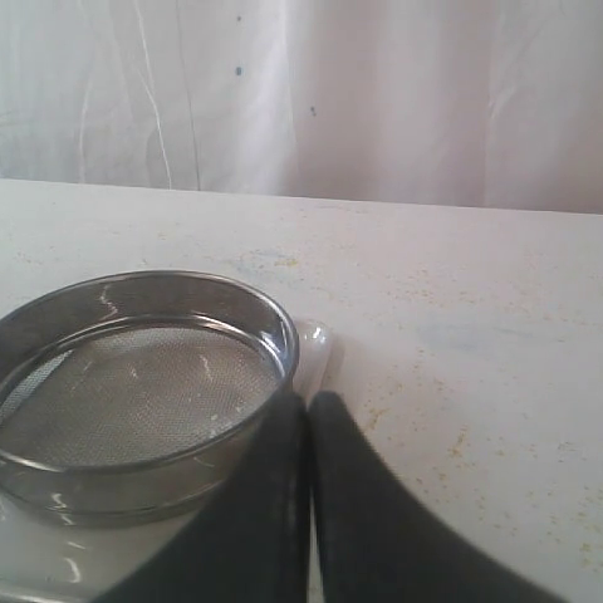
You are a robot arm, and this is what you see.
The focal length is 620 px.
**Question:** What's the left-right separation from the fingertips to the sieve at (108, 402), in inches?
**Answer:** left: 4.9 in

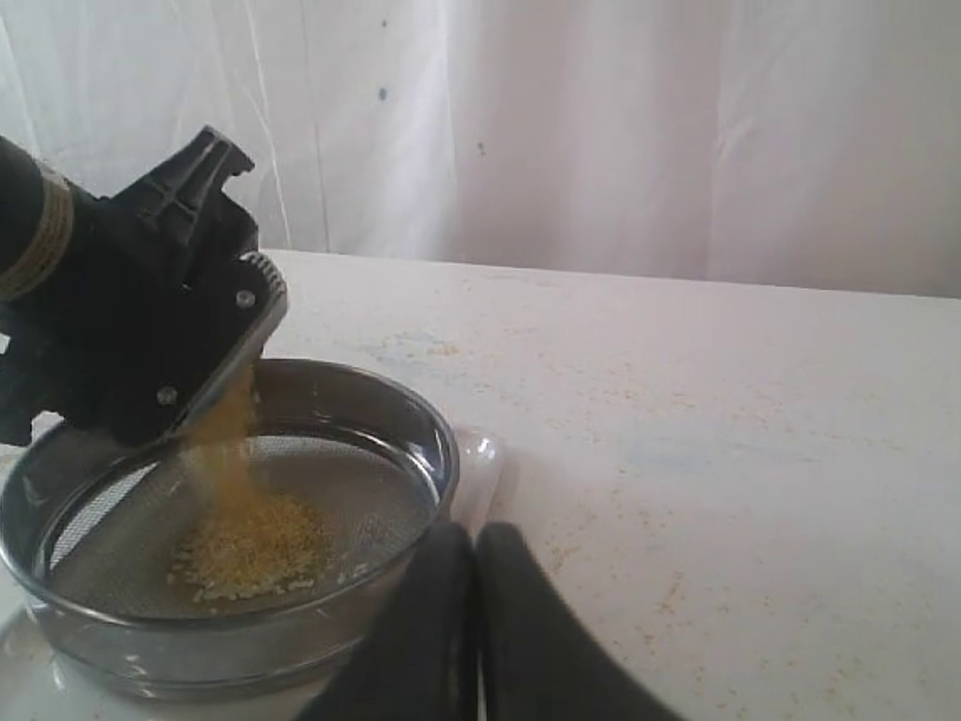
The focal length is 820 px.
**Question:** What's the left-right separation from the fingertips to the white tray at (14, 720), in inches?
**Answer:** left: 6.9 in

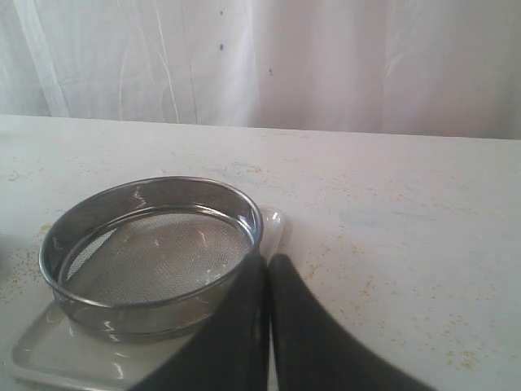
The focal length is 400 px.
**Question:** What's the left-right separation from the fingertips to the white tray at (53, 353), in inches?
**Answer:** left: 6.6 in

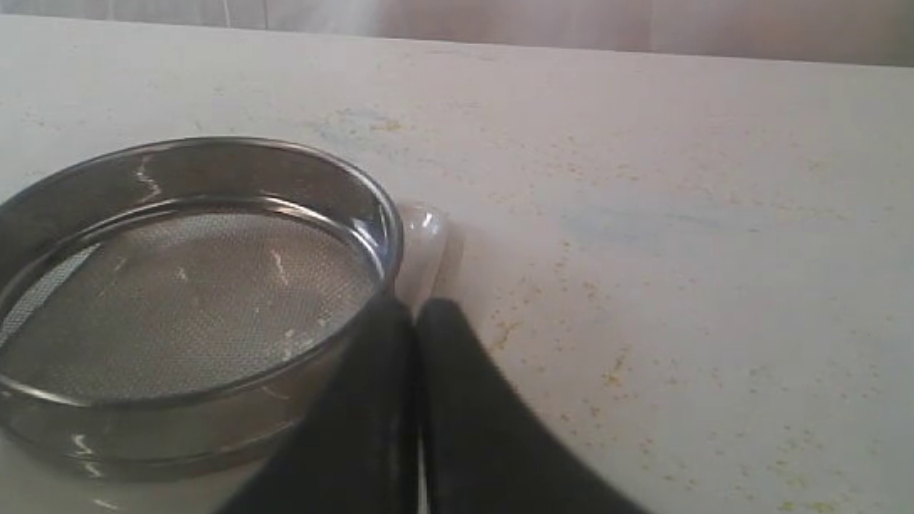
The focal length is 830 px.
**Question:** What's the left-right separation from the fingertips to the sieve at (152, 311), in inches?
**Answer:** left: 4.9 in

